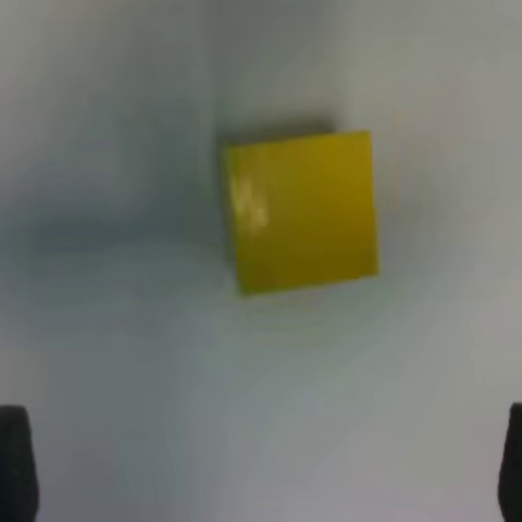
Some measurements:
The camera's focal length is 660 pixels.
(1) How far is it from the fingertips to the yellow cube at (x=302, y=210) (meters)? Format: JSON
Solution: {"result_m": 0.071}
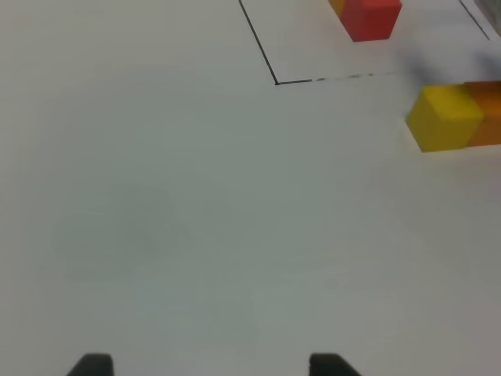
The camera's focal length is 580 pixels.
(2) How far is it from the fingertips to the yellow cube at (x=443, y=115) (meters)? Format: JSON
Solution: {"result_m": 0.420}
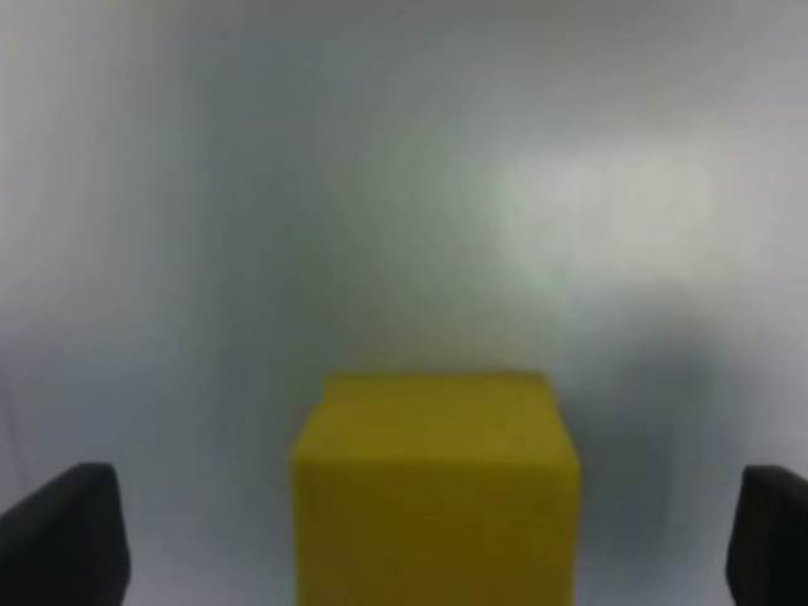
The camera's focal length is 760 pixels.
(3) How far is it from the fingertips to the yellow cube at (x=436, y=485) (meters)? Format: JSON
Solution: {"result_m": 0.009}
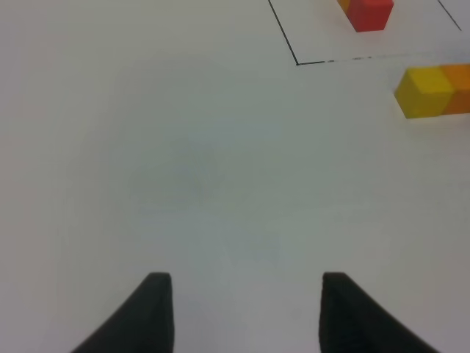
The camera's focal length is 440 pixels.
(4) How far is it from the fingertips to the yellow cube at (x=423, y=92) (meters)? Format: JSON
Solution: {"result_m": 0.419}
